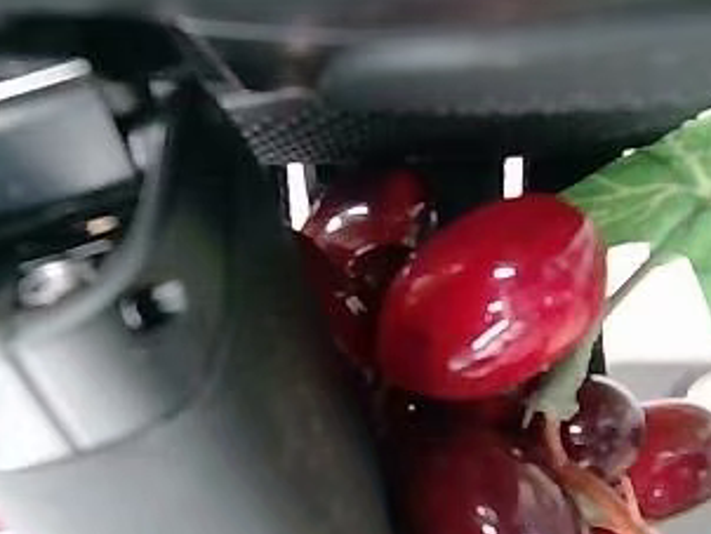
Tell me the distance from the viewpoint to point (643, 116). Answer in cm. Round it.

Looks like 8 cm.

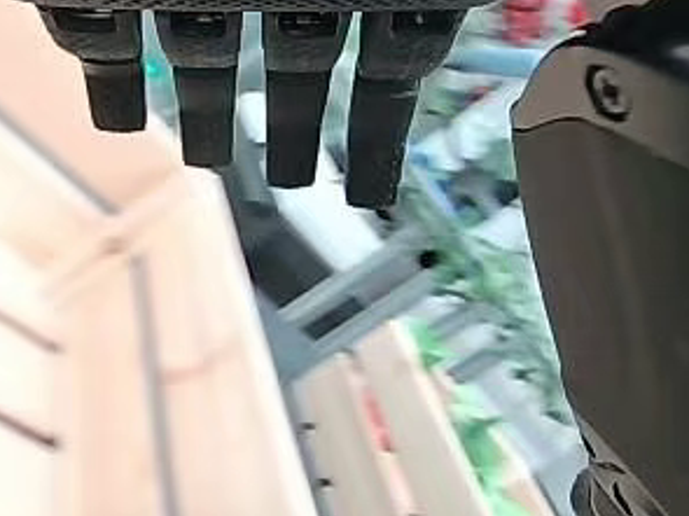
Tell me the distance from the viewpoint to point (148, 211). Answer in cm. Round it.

Looks like 47 cm.

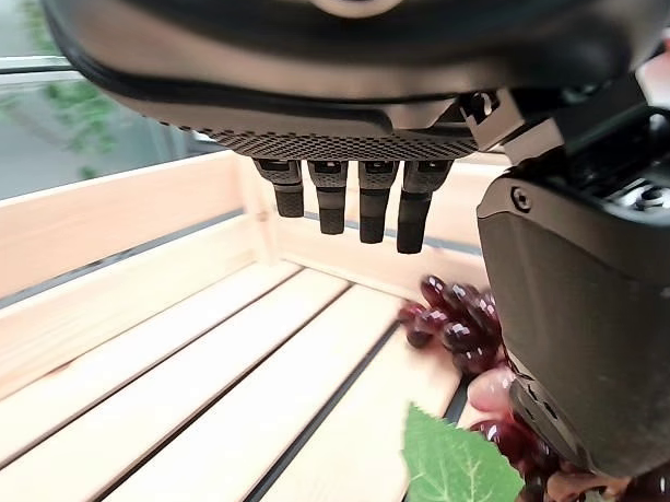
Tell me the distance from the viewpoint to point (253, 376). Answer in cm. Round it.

Looks like 26 cm.

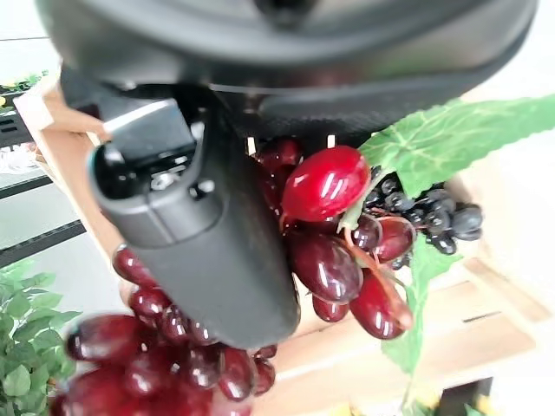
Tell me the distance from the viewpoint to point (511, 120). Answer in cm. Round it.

Looks like 11 cm.

